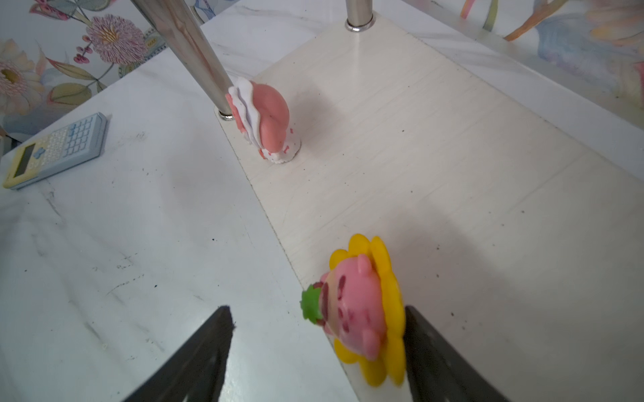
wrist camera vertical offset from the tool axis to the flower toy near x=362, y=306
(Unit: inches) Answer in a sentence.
From the hand camera's perspective, the flower toy near x=362, y=306 is offset from the gripper centerline by 0.5 inches up.

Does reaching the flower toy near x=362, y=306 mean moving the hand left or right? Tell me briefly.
The flower toy near x=362, y=306 lies to the gripper's right.

